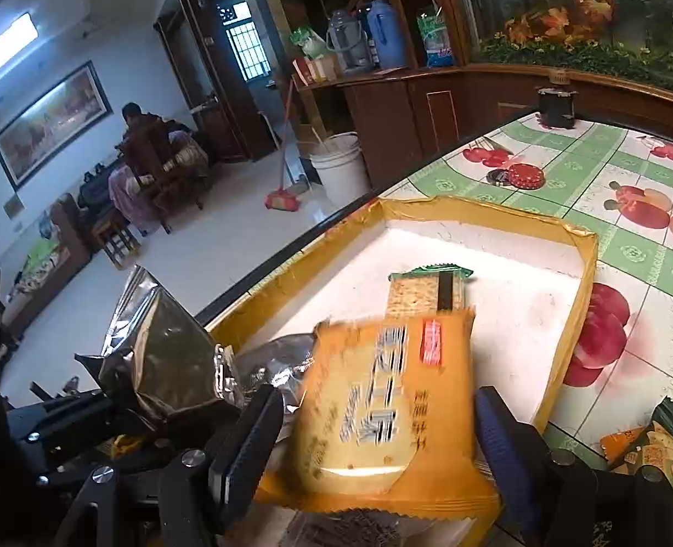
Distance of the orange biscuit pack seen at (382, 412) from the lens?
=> 4.3 inches
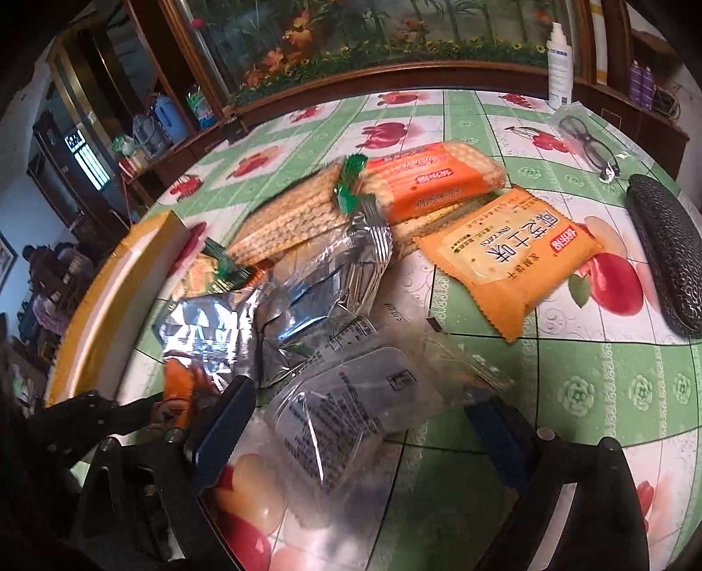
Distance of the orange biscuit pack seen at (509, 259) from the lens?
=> 4.9 inches
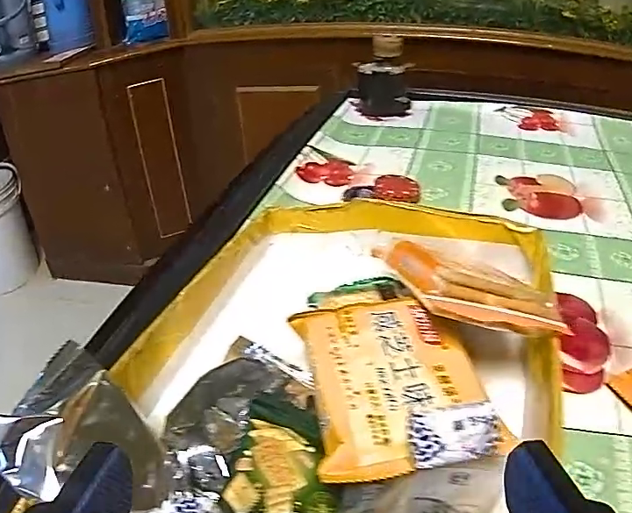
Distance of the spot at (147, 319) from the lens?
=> 12.2 inches
